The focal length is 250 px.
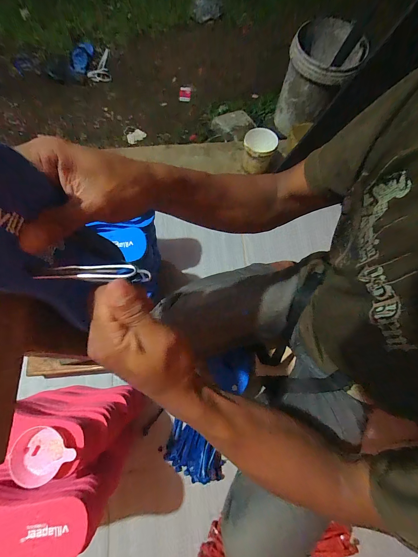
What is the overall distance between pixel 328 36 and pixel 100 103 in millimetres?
1119

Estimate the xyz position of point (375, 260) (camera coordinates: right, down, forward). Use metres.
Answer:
(0.169, -0.018, 0.256)

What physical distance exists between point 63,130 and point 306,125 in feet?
3.772

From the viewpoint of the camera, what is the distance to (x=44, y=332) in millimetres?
213

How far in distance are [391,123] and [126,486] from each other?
80.1cm

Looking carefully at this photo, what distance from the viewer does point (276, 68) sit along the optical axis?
59.18 inches

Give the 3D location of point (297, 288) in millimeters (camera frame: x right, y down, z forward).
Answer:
(165, 18, 472)

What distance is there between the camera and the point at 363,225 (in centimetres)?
28.2

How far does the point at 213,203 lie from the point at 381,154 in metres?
0.162

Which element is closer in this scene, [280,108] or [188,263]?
[188,263]

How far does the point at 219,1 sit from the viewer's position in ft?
4.699

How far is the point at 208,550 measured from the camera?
1.805ft

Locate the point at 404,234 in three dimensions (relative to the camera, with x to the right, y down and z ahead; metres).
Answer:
(0.173, -0.039, 0.222)

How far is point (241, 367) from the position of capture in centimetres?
57.6

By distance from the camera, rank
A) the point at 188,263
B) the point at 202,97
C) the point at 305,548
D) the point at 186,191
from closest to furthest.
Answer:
the point at 186,191, the point at 305,548, the point at 188,263, the point at 202,97

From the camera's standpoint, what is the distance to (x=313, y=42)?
39.95 inches

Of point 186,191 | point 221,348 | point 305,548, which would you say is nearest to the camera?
point 186,191

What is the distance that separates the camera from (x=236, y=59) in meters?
1.370

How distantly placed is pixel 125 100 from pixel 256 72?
77.3 centimetres

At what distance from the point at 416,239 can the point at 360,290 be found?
8.7cm

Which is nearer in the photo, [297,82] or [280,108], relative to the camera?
[297,82]

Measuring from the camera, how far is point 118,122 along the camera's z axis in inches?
53.15

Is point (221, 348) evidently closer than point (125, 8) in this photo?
Yes
